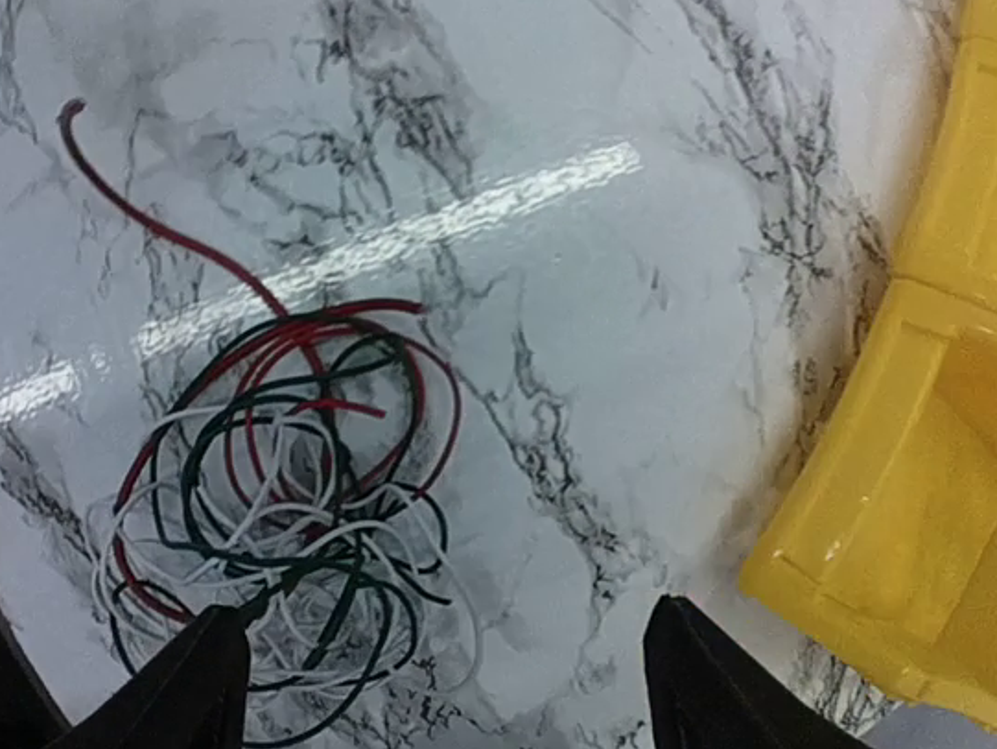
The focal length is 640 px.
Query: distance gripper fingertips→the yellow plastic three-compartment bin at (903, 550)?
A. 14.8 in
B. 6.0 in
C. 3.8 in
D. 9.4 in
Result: D. 9.4 in
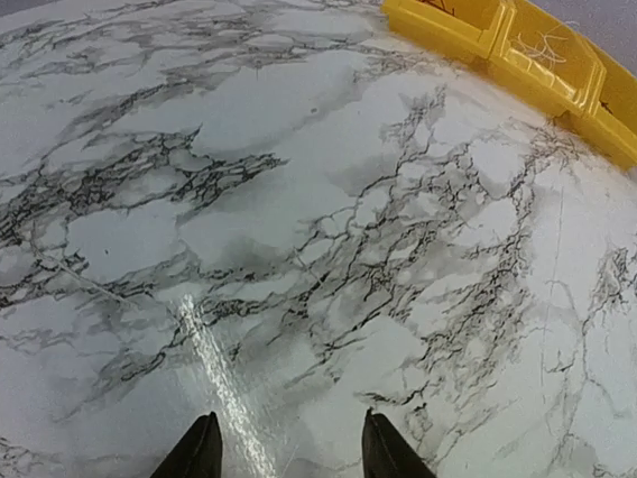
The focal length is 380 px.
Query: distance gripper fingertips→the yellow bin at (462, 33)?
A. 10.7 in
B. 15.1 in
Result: B. 15.1 in
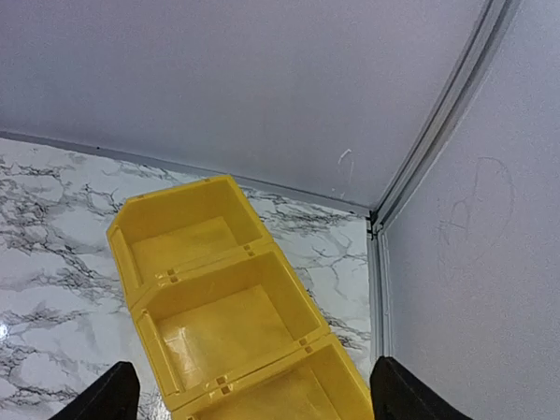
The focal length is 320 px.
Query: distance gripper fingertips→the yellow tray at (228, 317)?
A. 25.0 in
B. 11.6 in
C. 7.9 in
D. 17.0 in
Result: B. 11.6 in
